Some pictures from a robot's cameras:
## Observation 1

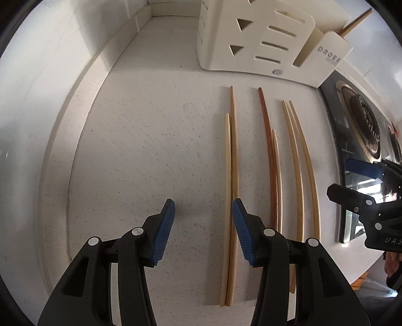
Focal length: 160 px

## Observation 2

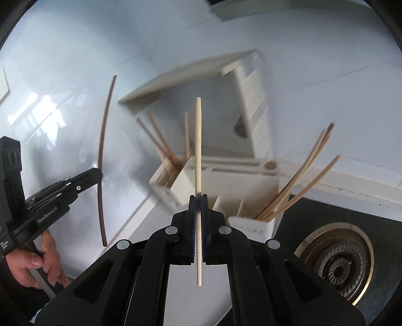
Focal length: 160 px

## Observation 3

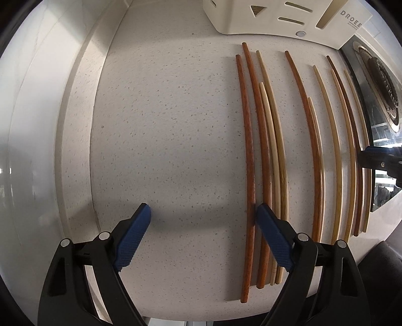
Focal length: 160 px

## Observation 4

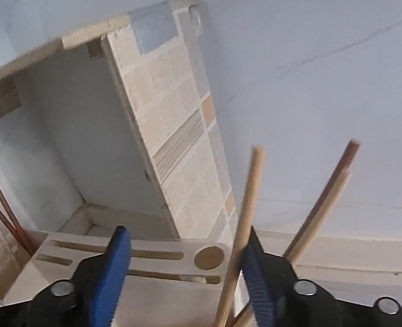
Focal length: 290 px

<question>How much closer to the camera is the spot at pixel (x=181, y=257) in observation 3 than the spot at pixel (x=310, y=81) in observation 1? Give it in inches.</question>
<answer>2.8 in.</answer>
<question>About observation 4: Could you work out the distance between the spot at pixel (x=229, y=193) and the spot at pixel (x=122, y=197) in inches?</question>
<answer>~8.1 in.</answer>
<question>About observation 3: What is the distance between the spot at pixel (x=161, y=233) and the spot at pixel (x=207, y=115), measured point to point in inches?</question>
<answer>~3.7 in.</answer>
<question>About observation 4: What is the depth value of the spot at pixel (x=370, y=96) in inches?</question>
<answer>~8.2 in.</answer>
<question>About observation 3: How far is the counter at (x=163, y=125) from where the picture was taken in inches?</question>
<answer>~4.3 in.</answer>
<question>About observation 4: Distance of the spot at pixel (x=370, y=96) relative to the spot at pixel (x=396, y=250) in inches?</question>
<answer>~7.8 in.</answer>
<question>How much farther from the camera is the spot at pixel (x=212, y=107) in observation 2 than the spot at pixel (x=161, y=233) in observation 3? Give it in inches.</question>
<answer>9.9 in.</answer>
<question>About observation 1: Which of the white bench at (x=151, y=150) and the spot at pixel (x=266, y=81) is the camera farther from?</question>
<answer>The spot at pixel (x=266, y=81).</answer>
